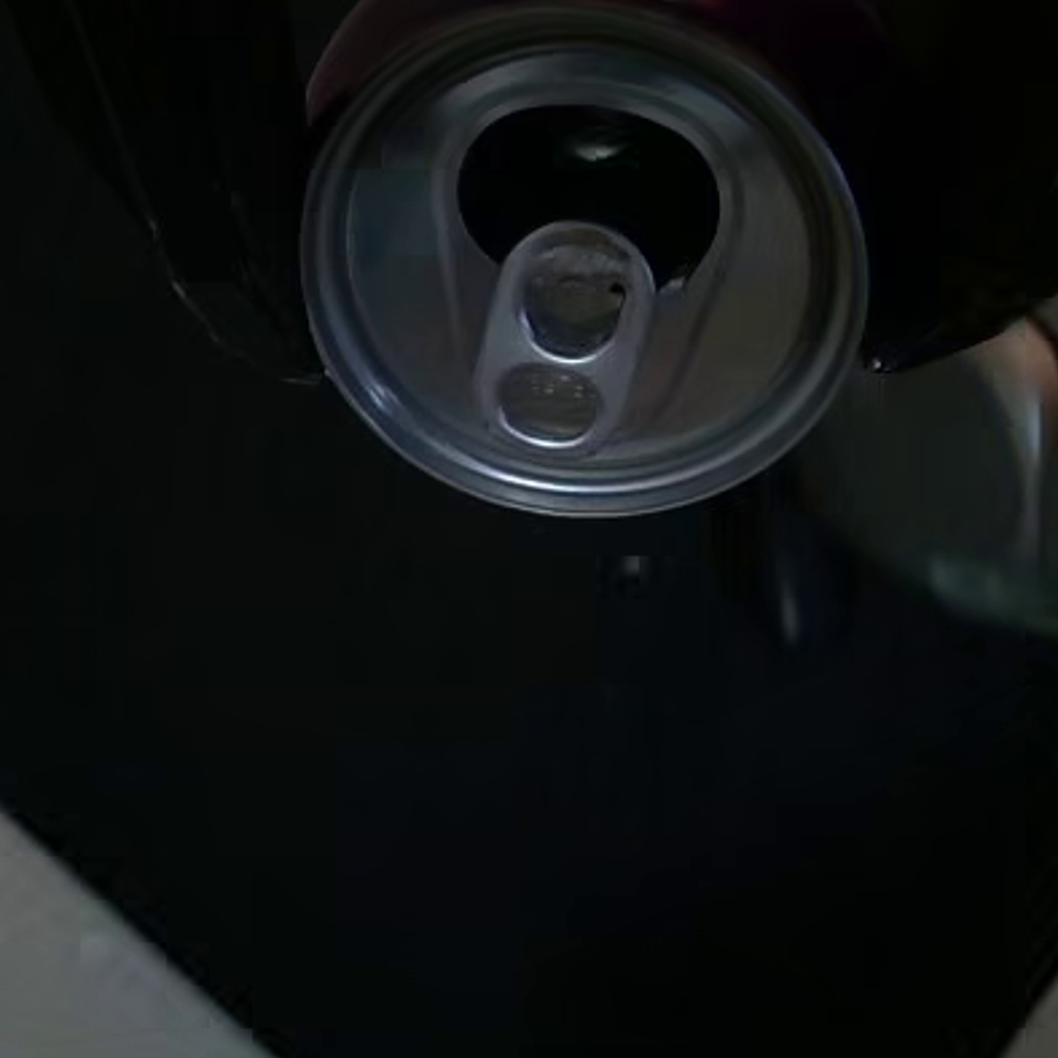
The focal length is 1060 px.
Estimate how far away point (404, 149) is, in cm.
8.2
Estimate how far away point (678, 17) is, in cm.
7.3
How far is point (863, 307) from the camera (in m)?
0.084
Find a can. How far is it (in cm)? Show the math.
Location: (584, 261)
Edge pixels: (318, 156), (846, 178)
Size in the image = sqrt((846 - 318)^2 + (178 - 156)^2) = 528 px
Physical size ≈ 4.0 cm
Depth = focal length * physical size / size in the image = 1060 * 4.0 / 528 = 8.0 cm
